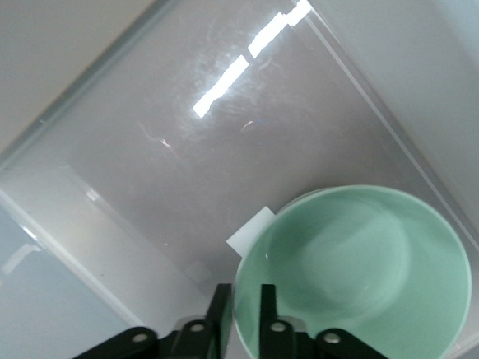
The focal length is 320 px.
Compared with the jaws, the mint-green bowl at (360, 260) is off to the right.
